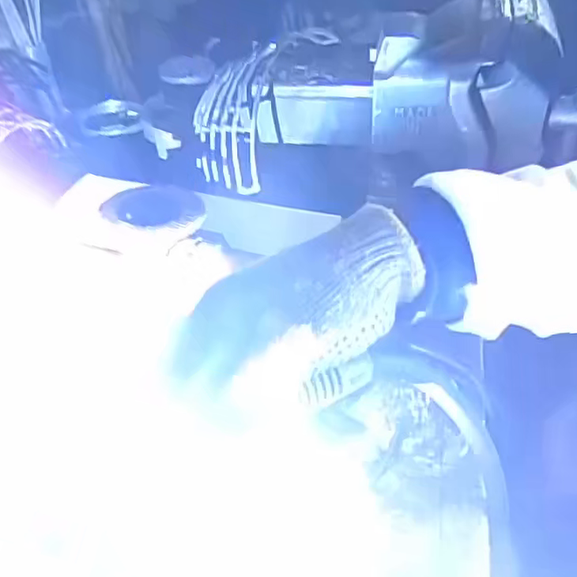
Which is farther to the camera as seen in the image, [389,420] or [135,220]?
[135,220]

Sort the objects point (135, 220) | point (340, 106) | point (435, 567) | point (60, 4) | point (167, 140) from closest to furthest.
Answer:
point (435, 567)
point (135, 220)
point (340, 106)
point (167, 140)
point (60, 4)

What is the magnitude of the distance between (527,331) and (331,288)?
0.470 feet

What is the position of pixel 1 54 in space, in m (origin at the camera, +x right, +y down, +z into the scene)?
(-0.380, -0.311, 0.797)

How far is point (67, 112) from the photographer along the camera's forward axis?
0.848 meters

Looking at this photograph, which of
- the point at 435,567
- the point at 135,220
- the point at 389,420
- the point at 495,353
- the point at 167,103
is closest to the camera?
the point at 495,353

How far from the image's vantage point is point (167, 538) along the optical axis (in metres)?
0.613

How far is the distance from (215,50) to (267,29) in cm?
14.5

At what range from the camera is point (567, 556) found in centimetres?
35.5

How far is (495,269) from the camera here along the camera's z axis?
0.324m

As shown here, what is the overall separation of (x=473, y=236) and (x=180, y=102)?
1.865 ft

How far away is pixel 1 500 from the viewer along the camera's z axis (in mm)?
593

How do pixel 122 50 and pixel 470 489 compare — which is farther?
pixel 122 50

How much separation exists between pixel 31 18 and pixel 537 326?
2.465 feet

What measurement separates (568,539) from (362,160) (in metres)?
0.423

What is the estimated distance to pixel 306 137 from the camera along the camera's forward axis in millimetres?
657

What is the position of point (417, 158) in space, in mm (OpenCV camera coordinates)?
(138, -139, 631)

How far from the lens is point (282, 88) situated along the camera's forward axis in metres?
0.622

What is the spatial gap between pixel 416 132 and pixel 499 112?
82 mm

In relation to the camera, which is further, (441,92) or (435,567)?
(441,92)

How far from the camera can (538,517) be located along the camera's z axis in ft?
1.181

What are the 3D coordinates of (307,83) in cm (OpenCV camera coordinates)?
(2.0, -21.4, 62.1)

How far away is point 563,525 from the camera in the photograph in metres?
0.357
